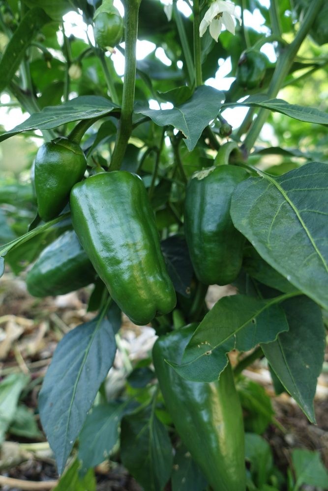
Which one's further back, the green leaf at <74, 382> or the glossy green pepper at <123, 243>?
Options: the glossy green pepper | the green leaf
the green leaf
How long is the glossy green pepper at <123, 243> please?
Options: 182 millimetres | 342 millimetres | 97 millimetres
97 millimetres
How wide is the pepper stem at <81, 129> from the gripper's point of view? No need to be exact.
8 millimetres
